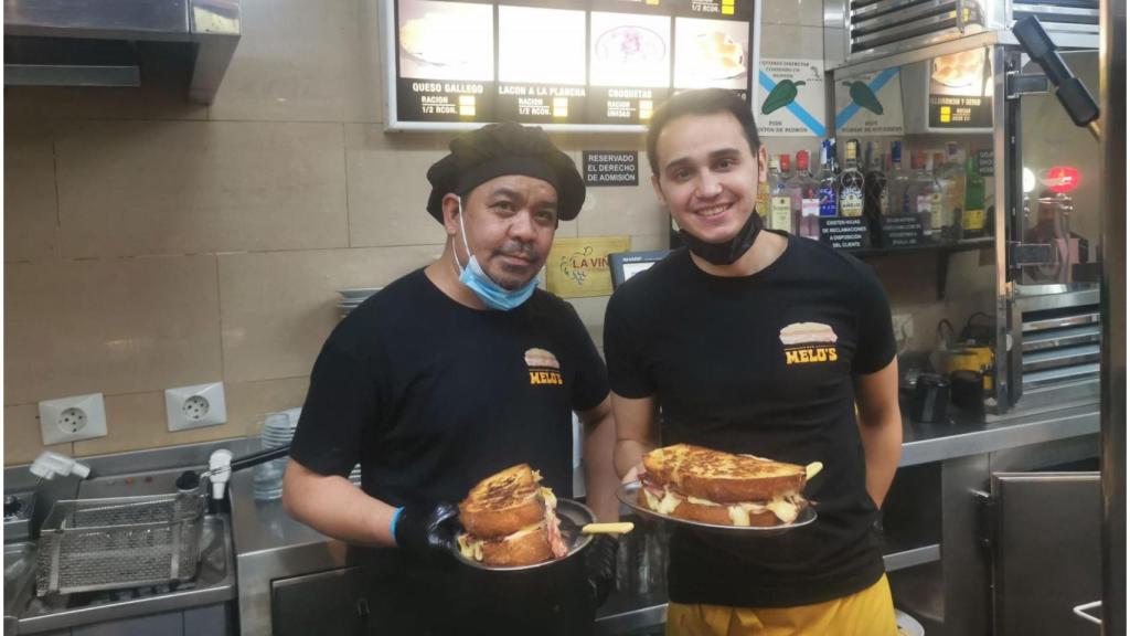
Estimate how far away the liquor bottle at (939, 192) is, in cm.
258.6
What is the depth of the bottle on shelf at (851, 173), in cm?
254.5
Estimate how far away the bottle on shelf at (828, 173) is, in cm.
256.1
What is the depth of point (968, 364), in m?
2.480
